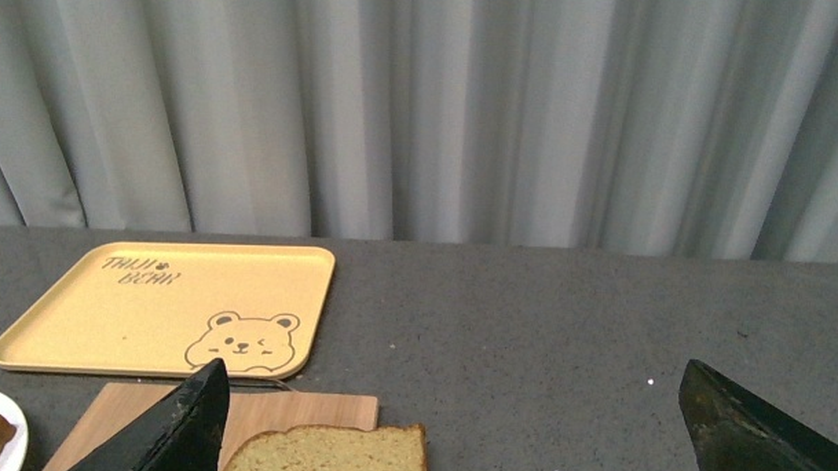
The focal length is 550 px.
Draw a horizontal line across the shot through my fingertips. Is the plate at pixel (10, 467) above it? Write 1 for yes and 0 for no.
0

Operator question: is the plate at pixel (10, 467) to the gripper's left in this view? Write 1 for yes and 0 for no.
1

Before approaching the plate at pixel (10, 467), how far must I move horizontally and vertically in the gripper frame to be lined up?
left: 29.0 centimetres, down: 26.3 centimetres

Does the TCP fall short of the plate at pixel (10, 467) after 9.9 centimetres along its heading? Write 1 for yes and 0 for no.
1

